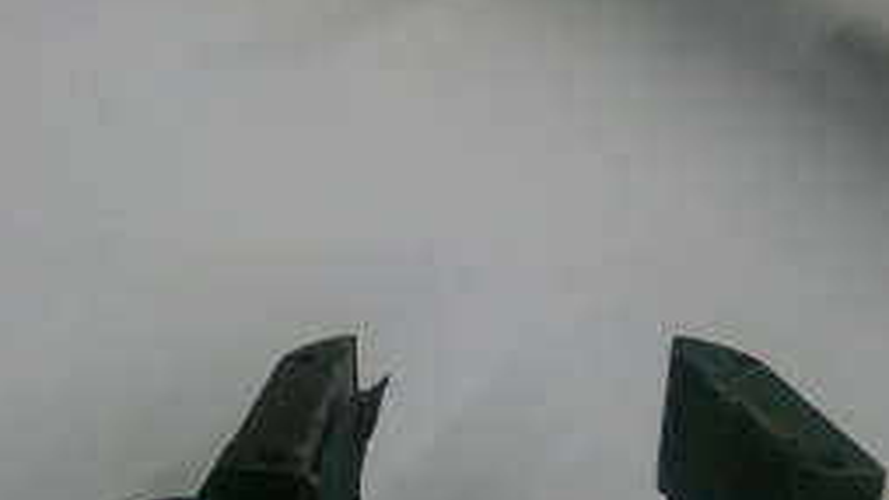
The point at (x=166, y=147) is 0.000 m above the table.
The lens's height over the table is 0.156 m.
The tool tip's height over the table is 0.062 m.
